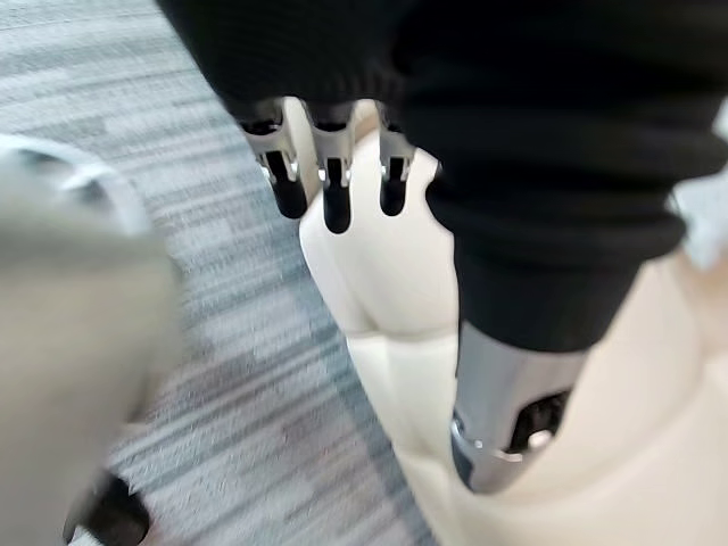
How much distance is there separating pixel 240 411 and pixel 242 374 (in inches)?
2.20

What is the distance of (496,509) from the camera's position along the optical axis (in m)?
0.332

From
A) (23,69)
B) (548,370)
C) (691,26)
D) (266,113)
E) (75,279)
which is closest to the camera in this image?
(691,26)

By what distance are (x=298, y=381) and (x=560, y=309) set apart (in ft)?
1.879

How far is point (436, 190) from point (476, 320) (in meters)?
0.033

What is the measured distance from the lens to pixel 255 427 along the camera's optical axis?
552mm

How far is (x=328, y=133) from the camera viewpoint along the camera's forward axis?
0.132 metres

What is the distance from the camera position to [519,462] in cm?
10.4

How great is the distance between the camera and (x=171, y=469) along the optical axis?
0.497 m

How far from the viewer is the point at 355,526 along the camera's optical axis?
0.587 m

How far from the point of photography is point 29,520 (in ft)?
0.425

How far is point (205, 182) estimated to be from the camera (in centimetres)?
58.9

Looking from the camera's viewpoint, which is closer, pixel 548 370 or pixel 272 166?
pixel 548 370

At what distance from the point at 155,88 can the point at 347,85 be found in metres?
0.696

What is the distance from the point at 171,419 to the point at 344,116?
550 millimetres

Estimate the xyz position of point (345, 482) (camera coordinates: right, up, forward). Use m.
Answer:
(-0.051, -0.342, 0.593)

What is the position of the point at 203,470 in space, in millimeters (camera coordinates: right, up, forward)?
(-255, -278, 512)

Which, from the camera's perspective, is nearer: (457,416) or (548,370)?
(548,370)

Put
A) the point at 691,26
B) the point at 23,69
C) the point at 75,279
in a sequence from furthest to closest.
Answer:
the point at 23,69 > the point at 75,279 > the point at 691,26

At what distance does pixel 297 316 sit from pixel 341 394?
0.525 feet

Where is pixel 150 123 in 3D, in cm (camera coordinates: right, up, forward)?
(-37.0, 26.4, 57.0)

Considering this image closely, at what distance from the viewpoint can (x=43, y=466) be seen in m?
0.132
